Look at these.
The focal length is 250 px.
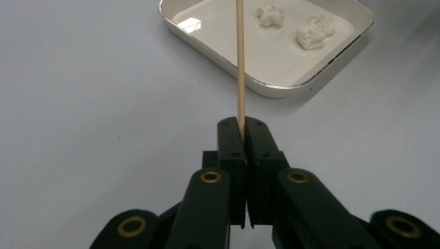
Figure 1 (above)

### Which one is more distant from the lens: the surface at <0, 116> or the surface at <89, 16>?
the surface at <89, 16>

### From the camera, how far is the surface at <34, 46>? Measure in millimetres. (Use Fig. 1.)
205 millimetres

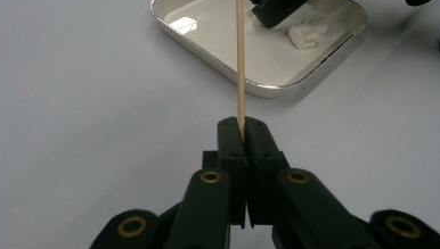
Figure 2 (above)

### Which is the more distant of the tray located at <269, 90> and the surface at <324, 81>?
the surface at <324, 81>

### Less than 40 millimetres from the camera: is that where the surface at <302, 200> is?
no

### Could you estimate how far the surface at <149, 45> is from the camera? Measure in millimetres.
208 millimetres

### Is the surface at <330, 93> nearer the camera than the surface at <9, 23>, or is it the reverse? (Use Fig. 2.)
the surface at <330, 93>

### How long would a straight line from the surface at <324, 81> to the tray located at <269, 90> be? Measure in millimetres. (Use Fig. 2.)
57 millimetres

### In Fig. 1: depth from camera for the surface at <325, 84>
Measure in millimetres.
194 millimetres

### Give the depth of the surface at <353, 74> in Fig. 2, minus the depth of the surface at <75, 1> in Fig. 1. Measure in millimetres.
-44 millimetres

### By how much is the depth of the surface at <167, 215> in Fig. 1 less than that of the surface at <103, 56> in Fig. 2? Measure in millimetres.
131 millimetres

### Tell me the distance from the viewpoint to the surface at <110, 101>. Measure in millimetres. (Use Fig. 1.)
175 millimetres

